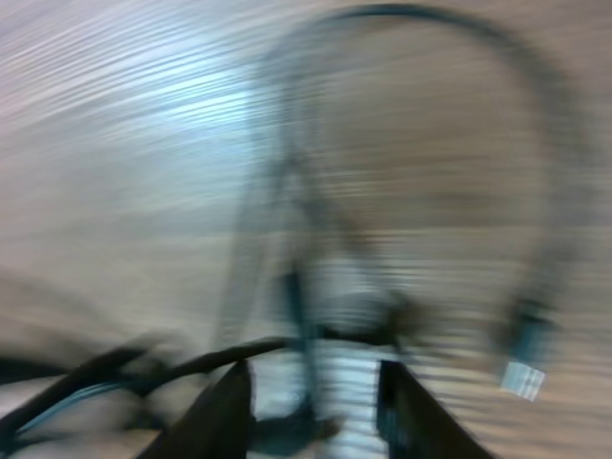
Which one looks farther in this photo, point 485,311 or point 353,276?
point 353,276

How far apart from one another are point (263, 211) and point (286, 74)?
61 millimetres

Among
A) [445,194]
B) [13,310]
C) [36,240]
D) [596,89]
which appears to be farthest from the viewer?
[13,310]

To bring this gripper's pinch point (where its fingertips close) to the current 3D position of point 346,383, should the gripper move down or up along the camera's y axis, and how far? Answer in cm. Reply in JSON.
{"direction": "down", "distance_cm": 3.8}

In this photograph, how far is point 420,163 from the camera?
0.15m

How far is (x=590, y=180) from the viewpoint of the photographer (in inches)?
5.15

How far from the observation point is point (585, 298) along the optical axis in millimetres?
140

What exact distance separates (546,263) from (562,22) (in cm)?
7.9

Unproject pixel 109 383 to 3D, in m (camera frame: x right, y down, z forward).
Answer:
(-0.129, 0.101, 0.274)

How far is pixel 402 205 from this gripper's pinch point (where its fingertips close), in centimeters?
8.7

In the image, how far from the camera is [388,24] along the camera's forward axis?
148 millimetres

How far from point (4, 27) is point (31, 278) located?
0.16 meters

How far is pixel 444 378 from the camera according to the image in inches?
6.73

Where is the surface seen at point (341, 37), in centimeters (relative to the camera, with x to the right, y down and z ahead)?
(1.4, -7.4, 15.7)

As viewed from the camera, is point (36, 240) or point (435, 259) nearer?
point (435, 259)

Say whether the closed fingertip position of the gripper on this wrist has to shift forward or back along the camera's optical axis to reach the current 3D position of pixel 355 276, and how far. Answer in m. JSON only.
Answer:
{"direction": "forward", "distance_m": 0.084}

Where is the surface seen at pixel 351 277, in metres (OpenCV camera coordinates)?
(0.020, 0.021, 0.180)

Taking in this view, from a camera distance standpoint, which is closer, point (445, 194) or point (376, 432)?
point (445, 194)

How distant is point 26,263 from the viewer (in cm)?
29.4

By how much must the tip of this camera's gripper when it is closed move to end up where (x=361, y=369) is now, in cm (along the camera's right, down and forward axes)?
(2.2, 2.9, 9.4)

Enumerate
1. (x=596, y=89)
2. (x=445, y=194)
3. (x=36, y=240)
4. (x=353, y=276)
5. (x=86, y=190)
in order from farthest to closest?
(x=36, y=240), (x=86, y=190), (x=353, y=276), (x=445, y=194), (x=596, y=89)

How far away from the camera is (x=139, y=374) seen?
10.24 inches

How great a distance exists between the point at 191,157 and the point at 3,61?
0.15 m

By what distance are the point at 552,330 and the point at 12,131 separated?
316 mm

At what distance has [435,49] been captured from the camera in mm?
143

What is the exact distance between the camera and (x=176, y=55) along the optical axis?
19.4 centimetres

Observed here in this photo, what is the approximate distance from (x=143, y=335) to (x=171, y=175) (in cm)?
10.5
